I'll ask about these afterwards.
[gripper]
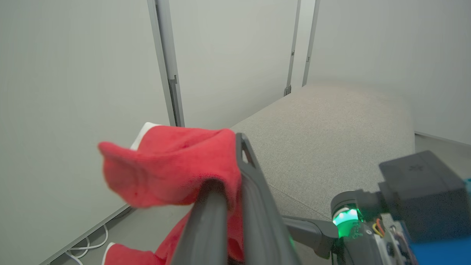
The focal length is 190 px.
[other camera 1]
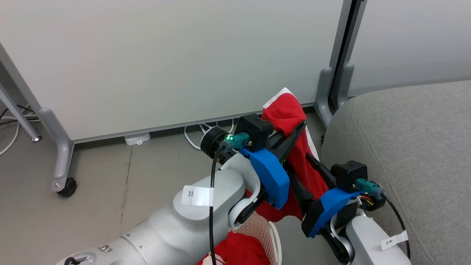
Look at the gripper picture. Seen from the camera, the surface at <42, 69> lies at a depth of 427 millimeters.
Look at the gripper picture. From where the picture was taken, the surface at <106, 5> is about 486 millimeters away.
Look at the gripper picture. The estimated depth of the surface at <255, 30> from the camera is 1007 millimeters.
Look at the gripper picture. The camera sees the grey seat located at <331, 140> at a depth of 558 millimeters.
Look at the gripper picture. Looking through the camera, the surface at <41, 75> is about 429 millimeters away.
